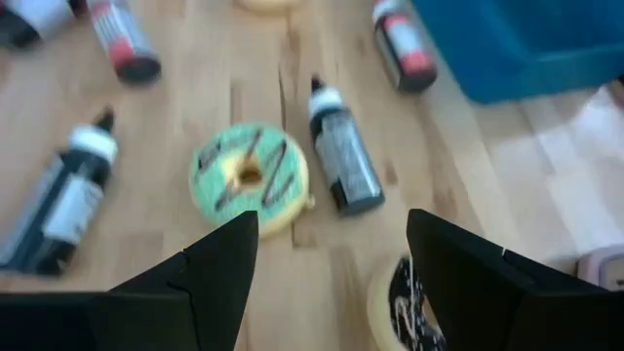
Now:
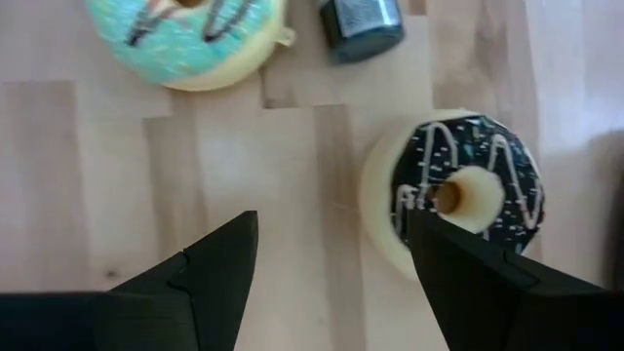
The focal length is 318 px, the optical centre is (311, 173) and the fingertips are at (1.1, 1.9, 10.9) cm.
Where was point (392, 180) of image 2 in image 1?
[389, 295]
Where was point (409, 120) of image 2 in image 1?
[395, 254]
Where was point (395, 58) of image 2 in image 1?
[380, 213]
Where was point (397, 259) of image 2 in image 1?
out of view
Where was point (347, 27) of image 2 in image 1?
[349, 197]
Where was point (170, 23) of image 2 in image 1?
[241, 196]
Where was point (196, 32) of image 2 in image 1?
[257, 200]
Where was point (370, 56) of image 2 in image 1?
[363, 212]
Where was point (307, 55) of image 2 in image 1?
[322, 214]
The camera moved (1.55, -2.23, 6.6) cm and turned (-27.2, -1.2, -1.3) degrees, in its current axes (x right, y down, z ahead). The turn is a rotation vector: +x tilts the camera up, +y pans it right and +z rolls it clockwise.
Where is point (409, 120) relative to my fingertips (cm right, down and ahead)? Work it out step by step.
Match in image 1: (395, 254)
Lens distortion: small, but the shift is too small to rely on once the turn is undone
Estimated depth: about 15.4 cm
Right of the camera = (x - centre x) * depth / focal length = (409 - 311) * 15.4 / 318 = 4.7 cm
Down from the camera = (y - centre y) * depth / focal length = (120 - 173) * 15.4 / 318 = -2.6 cm
From the fingertips = (right, down, depth) - fingertips = (4.7, -2.6, 15.4) - (1.1, 1.9, 10.9) = (3.6, -4.5, 4.5) cm
Between the fingers? no
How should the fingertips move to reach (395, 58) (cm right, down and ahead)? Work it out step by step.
Match in image 1: (380, 213)
Lens distortion: small
With the camera's turn undone = (380, 213) rotated by (27.2, 1.2, 1.3) degrees = (392, 59)
Parallax in x = 392 - 395 = -3 px, too small to triangulate
Estimated depth: about 16.2 cm
Right of the camera = (x - centre x) * depth / focal length = (395 - 311) * 16.2 / 318 = 4.3 cm
Down from the camera = (y - centre y) * depth / focal length = (58 - 173) * 16.2 / 318 = -5.9 cm
From the fingertips = (right, down, depth) - fingertips = (4.3, -5.9, 16.2) - (1.1, 1.9, 10.9) = (3.2, -7.8, 5.3) cm
Between the fingers? no
